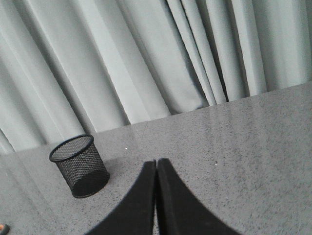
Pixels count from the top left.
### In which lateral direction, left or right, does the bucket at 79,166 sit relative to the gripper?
left

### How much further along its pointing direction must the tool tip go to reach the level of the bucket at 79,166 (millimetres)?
287mm

